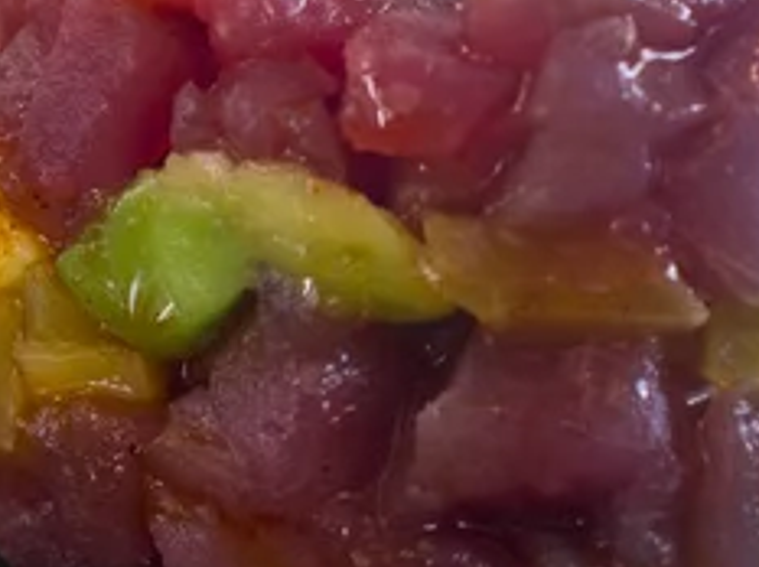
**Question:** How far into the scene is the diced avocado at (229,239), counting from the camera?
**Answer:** That's 7.9 inches.

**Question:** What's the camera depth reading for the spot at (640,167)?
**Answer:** Its depth is about 7.6 inches.

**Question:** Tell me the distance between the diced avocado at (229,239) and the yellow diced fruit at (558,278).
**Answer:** 0.8 inches or so.

